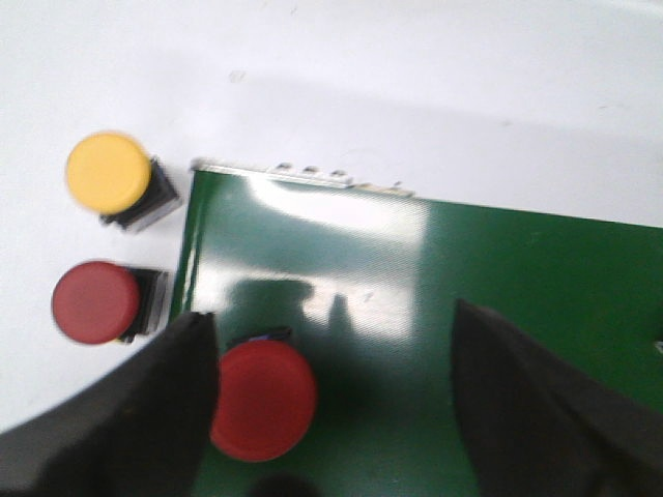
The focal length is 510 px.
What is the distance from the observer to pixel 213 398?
11.5cm

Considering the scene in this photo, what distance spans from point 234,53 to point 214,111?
40 mm

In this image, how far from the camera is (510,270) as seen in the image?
257 millimetres

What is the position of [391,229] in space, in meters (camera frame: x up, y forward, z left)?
(-0.002, 0.254, -0.029)

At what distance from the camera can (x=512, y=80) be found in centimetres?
34.2

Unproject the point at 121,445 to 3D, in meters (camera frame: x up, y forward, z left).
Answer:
(-0.032, 0.075, 0.031)

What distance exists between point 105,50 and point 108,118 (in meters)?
0.043

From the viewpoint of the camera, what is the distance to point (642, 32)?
1.159 feet

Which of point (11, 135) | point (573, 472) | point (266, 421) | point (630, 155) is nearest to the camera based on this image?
point (573, 472)

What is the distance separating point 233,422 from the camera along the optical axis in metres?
0.179

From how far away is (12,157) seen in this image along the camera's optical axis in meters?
0.308

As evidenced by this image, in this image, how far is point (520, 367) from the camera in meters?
0.091

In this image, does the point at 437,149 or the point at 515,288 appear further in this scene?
the point at 437,149

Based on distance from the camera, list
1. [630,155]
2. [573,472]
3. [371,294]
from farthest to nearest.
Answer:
[630,155] > [371,294] > [573,472]

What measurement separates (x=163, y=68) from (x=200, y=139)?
0.165 feet

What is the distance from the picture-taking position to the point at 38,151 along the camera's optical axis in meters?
0.310

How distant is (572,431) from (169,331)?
7.5 centimetres

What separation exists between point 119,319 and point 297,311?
8.1cm

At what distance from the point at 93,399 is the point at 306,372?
0.380 feet

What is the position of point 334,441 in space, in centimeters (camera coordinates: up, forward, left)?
(-10.2, 24.1, -0.1)

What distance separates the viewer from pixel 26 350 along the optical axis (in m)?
0.298

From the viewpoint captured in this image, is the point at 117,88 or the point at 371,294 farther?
the point at 117,88

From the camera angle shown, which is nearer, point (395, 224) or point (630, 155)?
point (395, 224)
